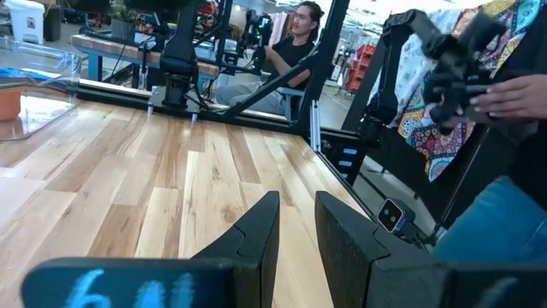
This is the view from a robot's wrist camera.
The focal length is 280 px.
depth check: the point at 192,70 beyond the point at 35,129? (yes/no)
Yes.
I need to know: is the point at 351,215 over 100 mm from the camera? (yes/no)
No.
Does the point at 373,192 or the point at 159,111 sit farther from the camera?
In this photo, of the point at 373,192 and the point at 159,111, the more distant one is the point at 373,192.
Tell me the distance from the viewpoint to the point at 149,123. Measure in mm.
In camera coordinates, the point at 149,123 has a depth of 627 mm.
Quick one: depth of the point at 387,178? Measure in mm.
In this image, the depth of the point at 387,178 is roughly 3313 mm.
